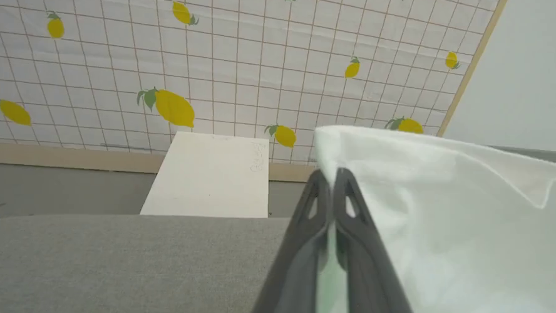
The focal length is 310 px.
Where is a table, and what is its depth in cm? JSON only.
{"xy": [81, 294], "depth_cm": 20.8}
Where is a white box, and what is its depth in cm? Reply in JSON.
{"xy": [208, 175], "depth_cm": 65.3}
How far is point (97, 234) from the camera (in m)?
0.25
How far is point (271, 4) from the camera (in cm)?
60.9
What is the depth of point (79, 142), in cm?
72.8
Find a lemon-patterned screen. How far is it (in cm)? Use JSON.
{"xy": [205, 37], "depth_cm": 62.8}
